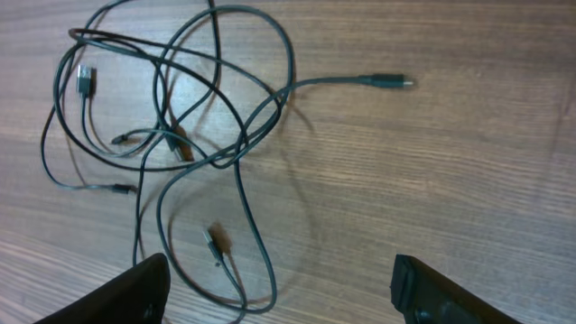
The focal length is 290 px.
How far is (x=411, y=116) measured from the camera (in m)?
0.232

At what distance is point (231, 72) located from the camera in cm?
27.2

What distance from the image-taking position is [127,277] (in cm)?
7.3

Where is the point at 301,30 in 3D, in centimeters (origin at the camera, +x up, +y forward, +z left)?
(11.4, 25.3, -1.1)

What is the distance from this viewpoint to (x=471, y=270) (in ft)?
0.735

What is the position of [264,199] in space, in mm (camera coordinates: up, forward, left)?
(-34, 268, 21)

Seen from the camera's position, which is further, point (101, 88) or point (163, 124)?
point (101, 88)

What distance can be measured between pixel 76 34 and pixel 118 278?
35.3 cm

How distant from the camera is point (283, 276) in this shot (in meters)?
0.266

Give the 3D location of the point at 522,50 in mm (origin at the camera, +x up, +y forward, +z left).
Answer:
(80, 210, -168)

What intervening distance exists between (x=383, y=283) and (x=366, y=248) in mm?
31

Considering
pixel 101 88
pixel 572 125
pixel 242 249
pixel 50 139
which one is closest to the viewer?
pixel 572 125

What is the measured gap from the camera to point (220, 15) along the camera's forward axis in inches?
10.74

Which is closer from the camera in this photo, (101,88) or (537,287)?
(537,287)

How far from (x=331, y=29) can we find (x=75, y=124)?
29.8cm

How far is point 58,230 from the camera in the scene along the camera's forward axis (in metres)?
0.341

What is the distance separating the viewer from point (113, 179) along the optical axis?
31.5cm

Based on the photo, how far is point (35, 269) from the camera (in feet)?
1.161

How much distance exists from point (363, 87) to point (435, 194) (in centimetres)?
10.3

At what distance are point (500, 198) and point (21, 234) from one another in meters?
0.514

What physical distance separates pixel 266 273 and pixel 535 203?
0.721 ft

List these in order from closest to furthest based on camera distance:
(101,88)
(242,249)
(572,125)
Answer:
(572,125)
(242,249)
(101,88)

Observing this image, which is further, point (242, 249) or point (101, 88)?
point (101, 88)
